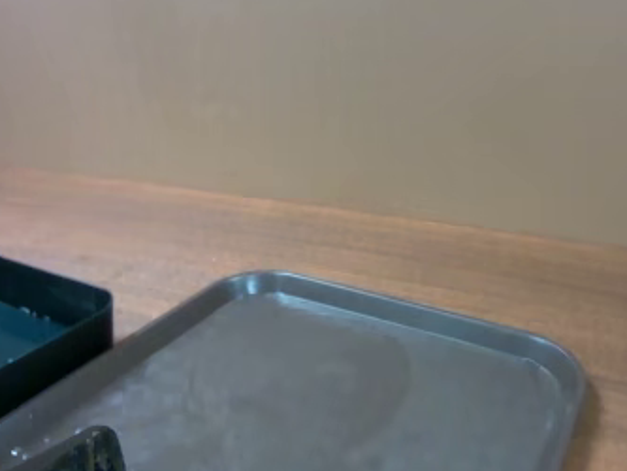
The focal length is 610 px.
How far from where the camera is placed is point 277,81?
66.2 cm

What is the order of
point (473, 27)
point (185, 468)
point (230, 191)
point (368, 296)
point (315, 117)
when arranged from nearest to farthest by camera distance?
1. point (185, 468)
2. point (368, 296)
3. point (473, 27)
4. point (315, 117)
5. point (230, 191)

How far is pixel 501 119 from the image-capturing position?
1.866 feet

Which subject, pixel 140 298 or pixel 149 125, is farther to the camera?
pixel 149 125

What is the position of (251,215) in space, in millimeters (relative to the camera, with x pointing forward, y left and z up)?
(682, 63, 21)

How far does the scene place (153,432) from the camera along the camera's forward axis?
380mm

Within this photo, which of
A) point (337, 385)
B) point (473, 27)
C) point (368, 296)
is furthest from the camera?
point (473, 27)

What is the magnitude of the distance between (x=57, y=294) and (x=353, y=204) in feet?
1.02

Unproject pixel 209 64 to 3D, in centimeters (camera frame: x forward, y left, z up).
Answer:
(69.1, 10.9, 18.5)

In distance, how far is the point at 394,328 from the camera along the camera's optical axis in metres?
0.46

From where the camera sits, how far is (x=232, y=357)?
0.44 metres

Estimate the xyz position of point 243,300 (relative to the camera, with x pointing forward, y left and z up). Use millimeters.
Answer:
(513, 54, -53)

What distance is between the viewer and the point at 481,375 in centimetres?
39.8

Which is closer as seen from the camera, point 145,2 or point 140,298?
point 140,298

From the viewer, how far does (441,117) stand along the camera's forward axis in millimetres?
596

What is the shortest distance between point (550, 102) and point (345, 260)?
0.794 feet

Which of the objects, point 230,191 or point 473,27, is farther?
point 230,191

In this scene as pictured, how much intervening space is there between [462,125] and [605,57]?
0.15 meters

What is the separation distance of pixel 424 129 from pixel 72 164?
48.1 cm

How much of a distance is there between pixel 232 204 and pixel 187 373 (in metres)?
0.32

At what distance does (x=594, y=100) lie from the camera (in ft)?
1.71

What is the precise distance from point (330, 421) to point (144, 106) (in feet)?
1.66

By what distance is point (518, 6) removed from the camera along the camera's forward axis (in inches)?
20.52
